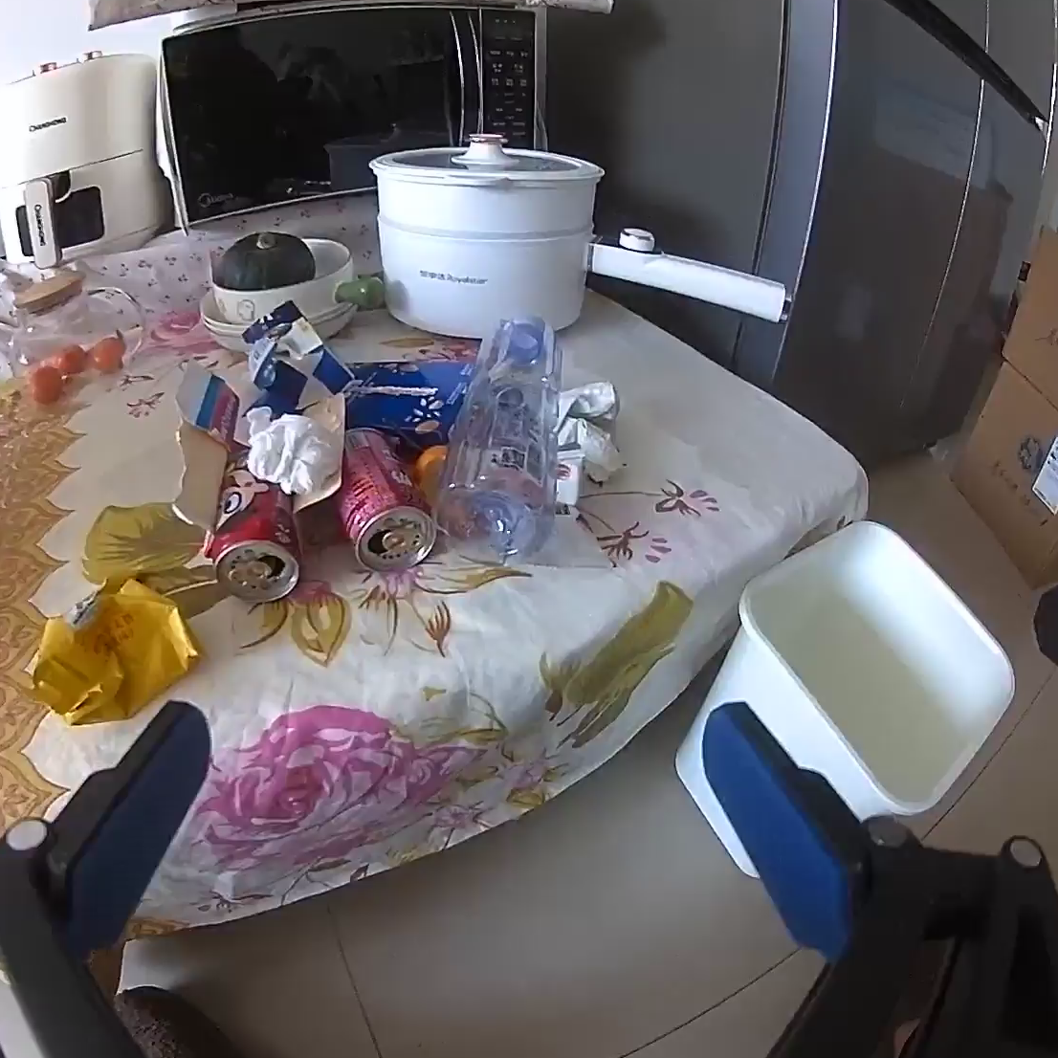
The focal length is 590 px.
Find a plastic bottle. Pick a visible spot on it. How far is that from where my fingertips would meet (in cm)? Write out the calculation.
Where the fingertips would meet: at (453, 695), depth ≈ 13.1 cm
Plastic bottle: at (493, 507), depth ≈ 28.2 cm
Forward = object depth − fingertip depth = 28.2 − 13.1 = 15.1 cm
Right of the fingertips ≈ 1.9 cm
Down from the fingertips ≈ -5.1 cm
Straight-line distance = √(forward² + right² + down²) = √(15.1² + 1.9² + (-5.1)²) = 16.1 cm
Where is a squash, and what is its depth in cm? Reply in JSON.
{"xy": [259, 261], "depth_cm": 50.5}
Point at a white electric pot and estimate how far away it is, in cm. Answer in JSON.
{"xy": [482, 227], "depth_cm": 46.3}
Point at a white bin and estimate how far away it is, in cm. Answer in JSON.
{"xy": [860, 658], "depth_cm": 47.7}
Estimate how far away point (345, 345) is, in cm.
56.3
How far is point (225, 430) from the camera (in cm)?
35.7
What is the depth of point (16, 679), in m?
0.28
